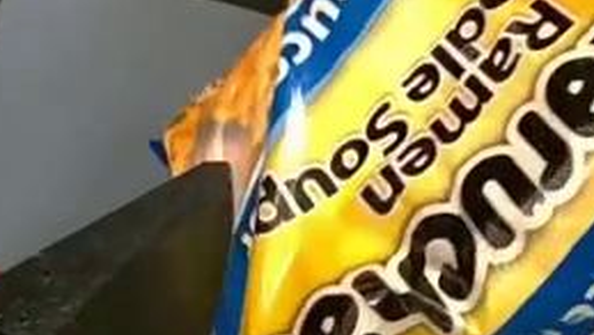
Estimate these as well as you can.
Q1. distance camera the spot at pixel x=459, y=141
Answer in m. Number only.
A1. 0.09

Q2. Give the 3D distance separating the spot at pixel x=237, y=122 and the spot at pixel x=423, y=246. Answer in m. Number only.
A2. 0.05

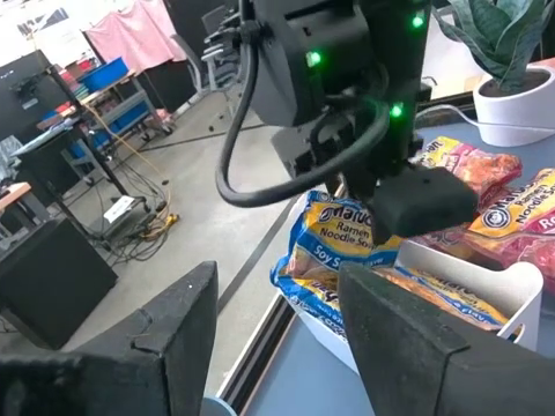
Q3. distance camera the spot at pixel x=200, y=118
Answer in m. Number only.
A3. 5.01

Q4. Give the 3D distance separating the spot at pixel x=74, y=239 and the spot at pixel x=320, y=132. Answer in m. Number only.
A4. 2.40

